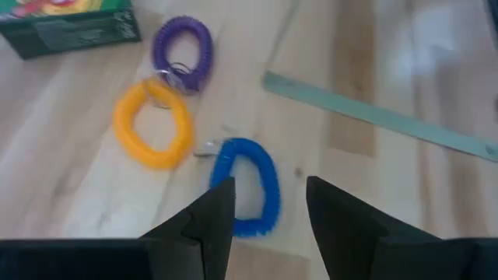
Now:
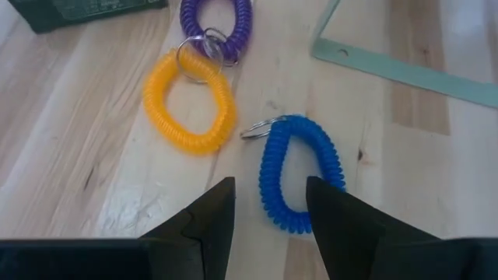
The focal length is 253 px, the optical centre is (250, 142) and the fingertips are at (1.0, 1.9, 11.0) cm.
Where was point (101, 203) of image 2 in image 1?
[68, 208]
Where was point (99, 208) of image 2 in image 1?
[66, 213]
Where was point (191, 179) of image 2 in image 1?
[150, 190]
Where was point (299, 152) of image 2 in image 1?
[244, 169]
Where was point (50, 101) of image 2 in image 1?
[29, 118]
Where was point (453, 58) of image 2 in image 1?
[383, 94]
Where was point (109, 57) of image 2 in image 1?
[86, 82]
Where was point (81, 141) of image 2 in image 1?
[55, 155]
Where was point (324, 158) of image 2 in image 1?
[265, 175]
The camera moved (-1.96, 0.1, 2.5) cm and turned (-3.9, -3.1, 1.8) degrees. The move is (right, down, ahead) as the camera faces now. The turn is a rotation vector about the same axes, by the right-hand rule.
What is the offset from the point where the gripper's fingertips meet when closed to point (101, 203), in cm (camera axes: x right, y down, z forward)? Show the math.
Same point in image 1: (68, 208)
Lens distortion: small, but there's too little parallax to triangulate reliably
Depth by eye ≈ 11.3 cm
Right of the camera = (x − centre x) × depth / focal length = (101 − 250) × 11.3 / 253 = -6.7 cm
Down from the camera = (y − centre y) × depth / focal length = (203 − 142) × 11.3 / 253 = 2.7 cm
From the fingertips = (right, down, depth) − fingertips = (-6.7, 2.7, 11.3) − (1.0, 1.9, 11.0) = (-7.7, 0.8, 0.3) cm
Between the fingers? no
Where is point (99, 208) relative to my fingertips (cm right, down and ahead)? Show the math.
Same point in image 1: (66, 213)
Lens distortion: small
Corrected for the turn = (66, 213) rotated by (3.9, 3.1, -1.8) degrees = (91, 198)
Shift in y = 198 − 208 = -10 px
Pixels from centre = 198 − 142 = 56 px
Depth = (focal length × move down − pixels from centre × move ahead) / shift = (253 × 0.1 − 56 × 2.5) / (-10) = (25.3 − 140) / (-10) = -114.7 / (-10) = 11.5 cm
Right of the camera = (x − centre x) × depth / focal length = (99 − 250) × 11.5 / 253 = -6.9 cm
Down from the camera = (y − centre y) × depth / focal length = (208 − 142) × 11.5 / 253 = 3.0 cm
From the fingertips = (right, down, depth) − fingertips = (-6.9, 3.0, 11.5) − (1.0, 1.9, 11.0) = (-7.9, 1.1, 0.5) cm
Between the fingers? no
